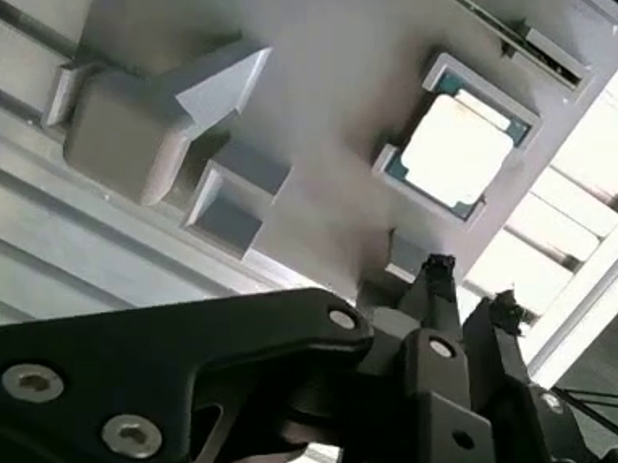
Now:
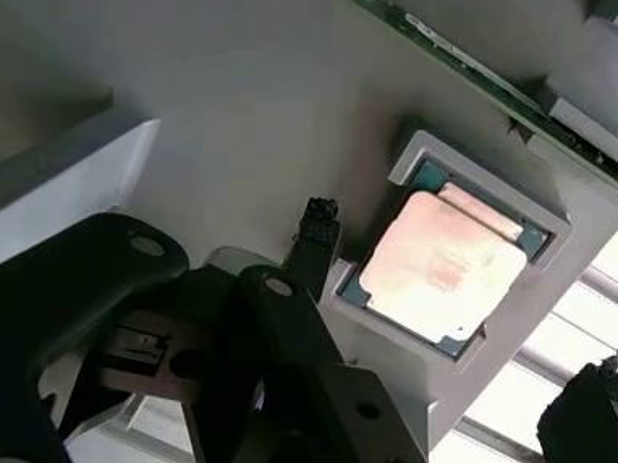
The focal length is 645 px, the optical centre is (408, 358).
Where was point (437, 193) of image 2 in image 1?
[454, 96]
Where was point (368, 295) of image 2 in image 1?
[406, 170]
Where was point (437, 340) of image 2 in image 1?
[452, 205]
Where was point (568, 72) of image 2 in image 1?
[539, 16]
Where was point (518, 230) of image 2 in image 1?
[507, 123]
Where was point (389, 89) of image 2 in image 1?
[423, 27]
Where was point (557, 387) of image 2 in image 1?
[537, 252]
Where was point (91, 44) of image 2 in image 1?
out of view
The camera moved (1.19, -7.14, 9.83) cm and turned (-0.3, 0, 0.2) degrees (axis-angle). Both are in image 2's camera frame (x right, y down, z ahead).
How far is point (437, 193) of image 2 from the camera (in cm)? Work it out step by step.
Match in image 1: (454, 96)
Lens distortion: small
Without the rotation = (454, 96) rotated by (0.3, 0, -0.2) degrees = (453, 92)
Disparity in y = 92 − 193 = -101 px
Pixels from centre = 92 − 358 = -266 px
Depth = (focal length × move down − pixels from centre × move ahead) / disparity = (645 × (-7.14) − (-266) × 9.83) / (-101) = (-4605.3 − (-2614.78)) / (-101) = -1990.52 / (-101) = 19.7 cm
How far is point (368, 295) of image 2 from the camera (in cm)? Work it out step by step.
Match in image 1: (406, 170)
Lens distortion: small
Without the rotation = (406, 170) rotated by (0.3, 0, -0.2) degrees = (405, 166)
Disparity in y = 166 − 295 = -129 px
Pixels from centre = 166 − 358 = -192 px
Depth = (focal length × move down − pixels from centre × move ahead) / disparity = (645 × (-7.14) − (-192) × 9.83) / (-129) = (-4605.3 − (-1887.36)) / (-129) = -2717.94 / (-129) = 21.1 cm
